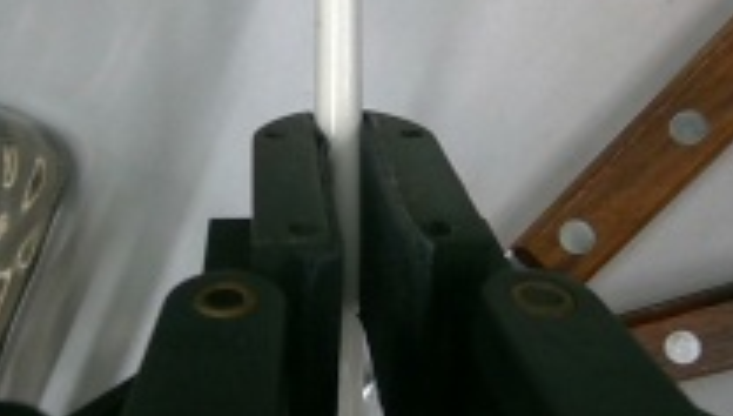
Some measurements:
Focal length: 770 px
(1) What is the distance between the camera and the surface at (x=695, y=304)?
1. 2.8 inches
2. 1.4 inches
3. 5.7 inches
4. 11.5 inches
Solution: 3
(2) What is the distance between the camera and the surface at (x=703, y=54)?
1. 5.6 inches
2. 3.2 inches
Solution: 1
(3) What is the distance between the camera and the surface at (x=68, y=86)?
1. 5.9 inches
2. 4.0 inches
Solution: 1
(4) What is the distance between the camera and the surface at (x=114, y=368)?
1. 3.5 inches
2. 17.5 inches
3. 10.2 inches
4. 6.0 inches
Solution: 4
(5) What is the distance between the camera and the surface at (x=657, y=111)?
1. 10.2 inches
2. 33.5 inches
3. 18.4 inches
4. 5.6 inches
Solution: 4
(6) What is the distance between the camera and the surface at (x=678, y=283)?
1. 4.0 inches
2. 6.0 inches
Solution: 2
